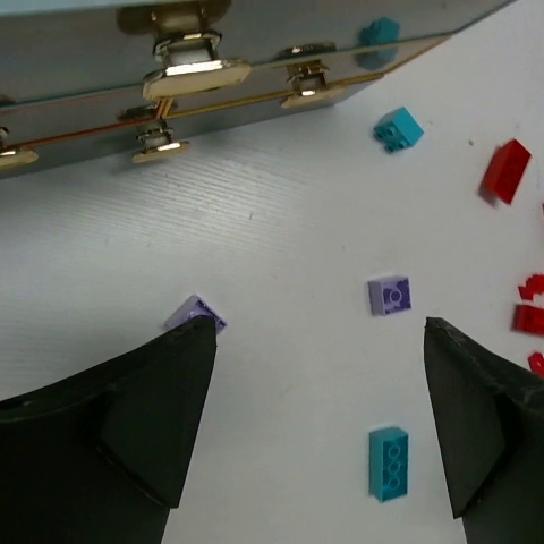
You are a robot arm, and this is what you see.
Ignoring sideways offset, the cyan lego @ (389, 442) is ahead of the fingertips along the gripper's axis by 6.6 cm.
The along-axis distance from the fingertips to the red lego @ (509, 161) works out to 31.0 cm.
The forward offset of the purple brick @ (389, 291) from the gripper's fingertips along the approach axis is 17.0 cm.
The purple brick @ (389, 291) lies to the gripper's right.
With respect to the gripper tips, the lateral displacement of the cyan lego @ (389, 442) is 5.8 cm right.
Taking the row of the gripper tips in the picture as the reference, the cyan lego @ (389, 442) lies below it.
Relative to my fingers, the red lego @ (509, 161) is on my right.
